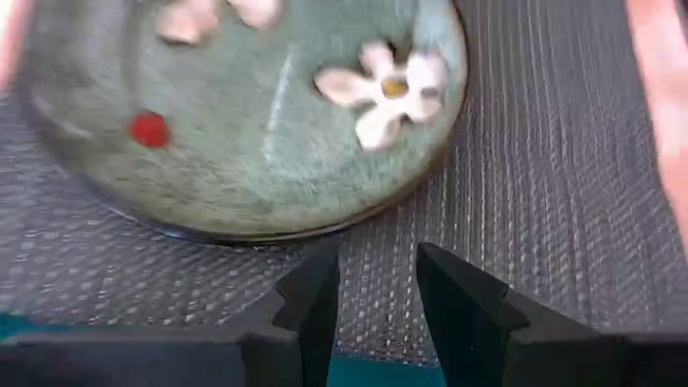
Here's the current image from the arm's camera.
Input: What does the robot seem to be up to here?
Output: It seems to be hovering its gripper near a decorated dish, perhaps to pick up something small and red.
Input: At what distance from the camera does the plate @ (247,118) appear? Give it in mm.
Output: From the lens, the plate @ (247,118) is about 165 mm away.
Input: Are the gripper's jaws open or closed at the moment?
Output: The jaws are open, with a gap between them.
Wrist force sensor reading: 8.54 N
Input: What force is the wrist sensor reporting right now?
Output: 8.54 N
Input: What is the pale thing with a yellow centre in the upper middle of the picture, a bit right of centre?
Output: A white flower decoration
